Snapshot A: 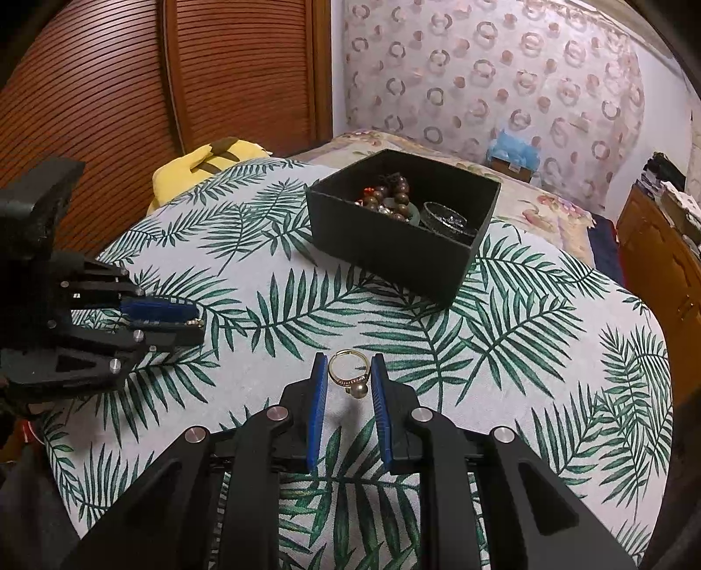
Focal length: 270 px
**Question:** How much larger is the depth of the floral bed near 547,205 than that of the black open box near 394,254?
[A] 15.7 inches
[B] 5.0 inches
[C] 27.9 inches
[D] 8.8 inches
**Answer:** [C] 27.9 inches

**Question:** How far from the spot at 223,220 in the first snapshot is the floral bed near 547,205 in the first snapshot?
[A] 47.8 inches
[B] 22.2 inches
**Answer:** [A] 47.8 inches

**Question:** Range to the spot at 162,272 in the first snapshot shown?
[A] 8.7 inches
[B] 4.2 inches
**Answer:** [A] 8.7 inches

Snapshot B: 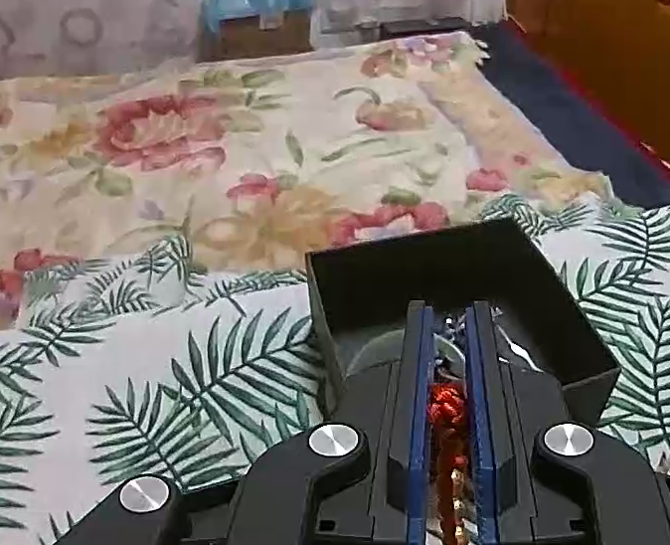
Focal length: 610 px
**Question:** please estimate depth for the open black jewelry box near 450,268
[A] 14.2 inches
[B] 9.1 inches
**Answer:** [A] 14.2 inches

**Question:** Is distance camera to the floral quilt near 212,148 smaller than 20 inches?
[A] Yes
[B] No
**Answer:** [B] No

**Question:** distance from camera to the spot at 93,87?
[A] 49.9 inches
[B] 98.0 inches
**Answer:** [A] 49.9 inches

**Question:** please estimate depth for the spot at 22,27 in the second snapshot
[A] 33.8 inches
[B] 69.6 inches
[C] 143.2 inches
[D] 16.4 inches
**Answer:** [B] 69.6 inches

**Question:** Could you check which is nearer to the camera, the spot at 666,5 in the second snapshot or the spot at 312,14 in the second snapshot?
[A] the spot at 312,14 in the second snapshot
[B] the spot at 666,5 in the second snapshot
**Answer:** [B] the spot at 666,5 in the second snapshot

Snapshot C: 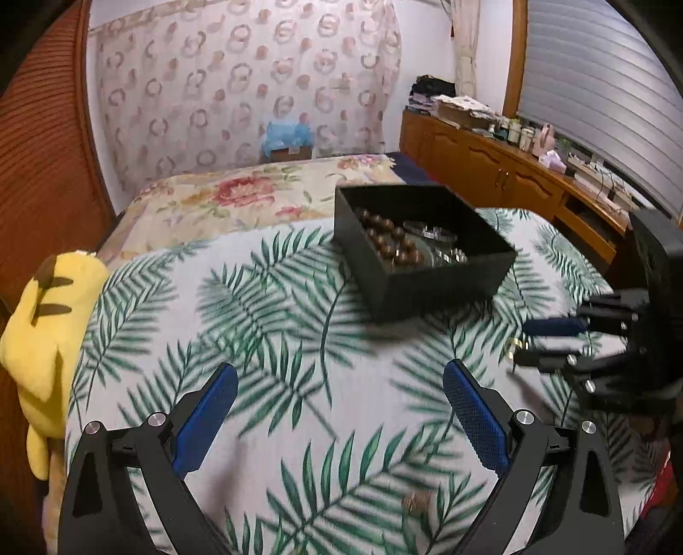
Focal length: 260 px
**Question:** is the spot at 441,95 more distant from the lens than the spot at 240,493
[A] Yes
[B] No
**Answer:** [A] Yes

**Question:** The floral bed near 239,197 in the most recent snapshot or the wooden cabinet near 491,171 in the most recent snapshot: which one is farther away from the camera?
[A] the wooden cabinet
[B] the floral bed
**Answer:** [A] the wooden cabinet

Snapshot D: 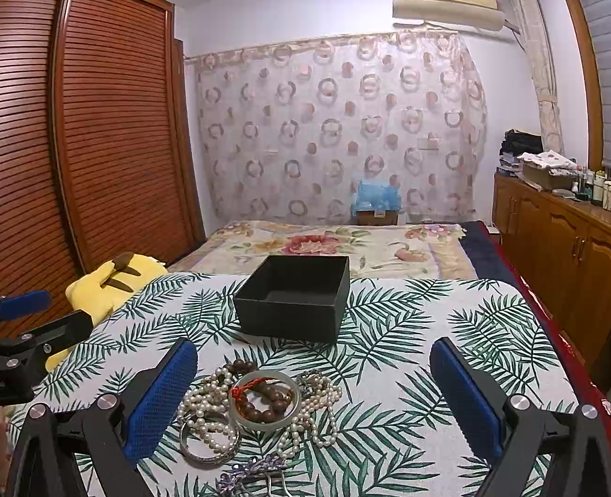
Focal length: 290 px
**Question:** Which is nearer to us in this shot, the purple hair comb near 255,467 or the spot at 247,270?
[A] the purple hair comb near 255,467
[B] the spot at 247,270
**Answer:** [A] the purple hair comb near 255,467

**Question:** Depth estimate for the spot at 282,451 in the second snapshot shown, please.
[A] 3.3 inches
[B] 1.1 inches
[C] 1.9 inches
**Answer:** [A] 3.3 inches

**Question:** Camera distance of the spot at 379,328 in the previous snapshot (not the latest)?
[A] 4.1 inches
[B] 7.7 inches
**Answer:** [B] 7.7 inches

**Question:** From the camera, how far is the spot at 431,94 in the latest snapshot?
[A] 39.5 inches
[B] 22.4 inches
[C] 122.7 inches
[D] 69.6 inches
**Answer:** [D] 69.6 inches

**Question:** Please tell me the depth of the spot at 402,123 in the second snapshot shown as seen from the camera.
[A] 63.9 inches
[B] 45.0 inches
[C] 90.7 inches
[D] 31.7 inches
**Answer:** [B] 45.0 inches

